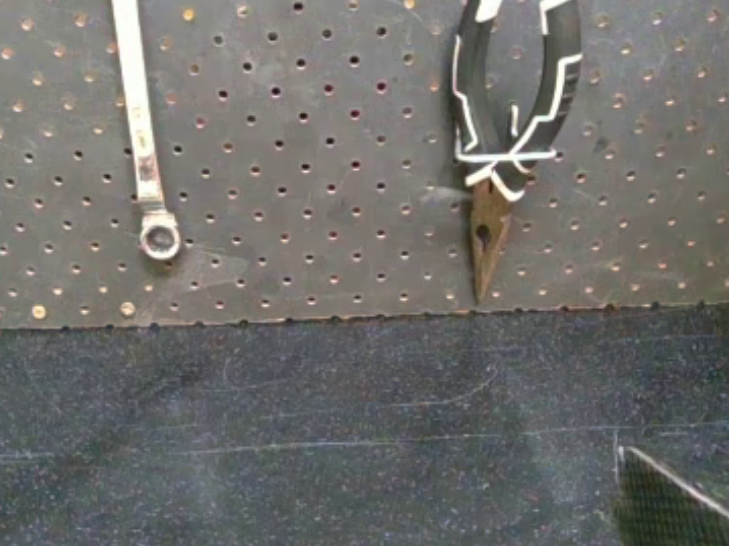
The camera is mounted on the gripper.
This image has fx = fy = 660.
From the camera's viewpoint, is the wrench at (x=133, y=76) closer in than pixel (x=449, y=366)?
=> Yes
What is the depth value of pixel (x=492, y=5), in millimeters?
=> About 292mm
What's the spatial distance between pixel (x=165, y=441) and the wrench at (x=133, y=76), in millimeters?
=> About 171mm
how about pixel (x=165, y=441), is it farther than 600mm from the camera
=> No
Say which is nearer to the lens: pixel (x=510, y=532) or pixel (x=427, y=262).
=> Pixel (x=510, y=532)
